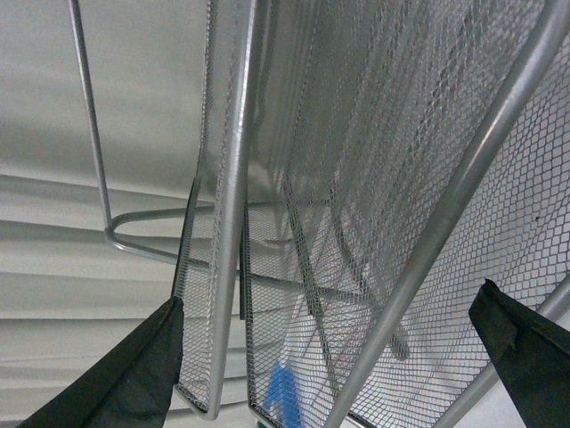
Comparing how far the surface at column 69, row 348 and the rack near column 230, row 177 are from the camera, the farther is the surface at column 69, row 348.
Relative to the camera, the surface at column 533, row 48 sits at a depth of 8 centimeters.
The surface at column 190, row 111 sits 44 centimeters from the camera.
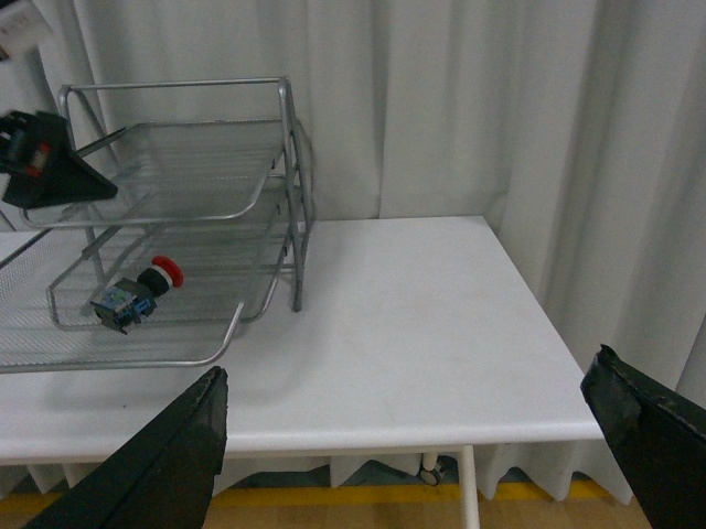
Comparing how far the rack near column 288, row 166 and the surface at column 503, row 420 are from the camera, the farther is the rack near column 288, row 166.
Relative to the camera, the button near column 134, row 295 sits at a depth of 40 centimeters.
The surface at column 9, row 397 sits 46 centimeters from the camera.
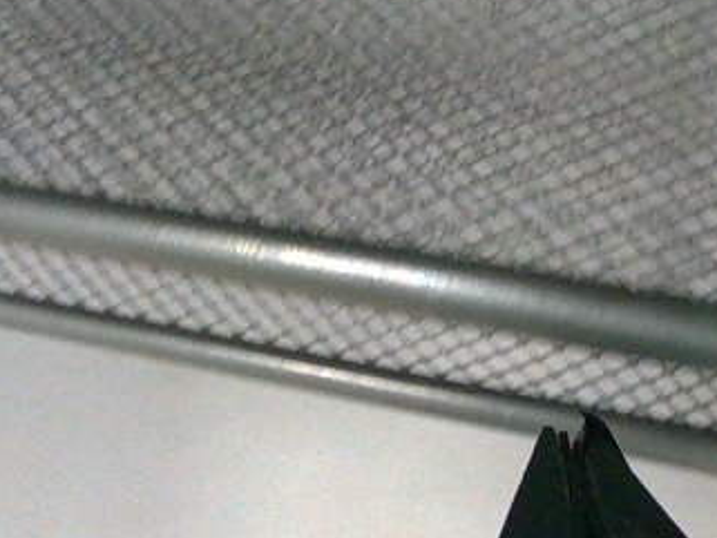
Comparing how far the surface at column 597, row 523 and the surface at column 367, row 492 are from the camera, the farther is the surface at column 367, row 492.
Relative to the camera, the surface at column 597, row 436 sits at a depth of 9 centimeters.
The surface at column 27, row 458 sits 21 centimeters from the camera.
